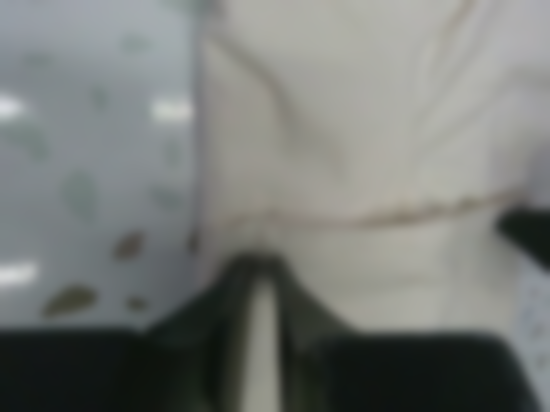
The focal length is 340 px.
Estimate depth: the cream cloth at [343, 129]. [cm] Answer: 15.8cm.
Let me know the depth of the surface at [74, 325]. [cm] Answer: 12.9cm.
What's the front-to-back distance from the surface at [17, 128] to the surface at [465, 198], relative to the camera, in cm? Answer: 9.8cm.
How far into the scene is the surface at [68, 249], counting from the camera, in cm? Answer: 12.2cm.
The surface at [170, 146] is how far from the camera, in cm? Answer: 13.0cm.
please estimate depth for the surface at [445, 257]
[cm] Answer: 20.9cm.
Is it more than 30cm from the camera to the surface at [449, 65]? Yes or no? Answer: No.
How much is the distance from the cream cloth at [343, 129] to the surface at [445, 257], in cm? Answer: 11.3cm.
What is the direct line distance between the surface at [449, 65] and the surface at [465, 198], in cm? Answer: 8.0cm.
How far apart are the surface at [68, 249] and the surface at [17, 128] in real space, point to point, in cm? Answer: 4.4cm.
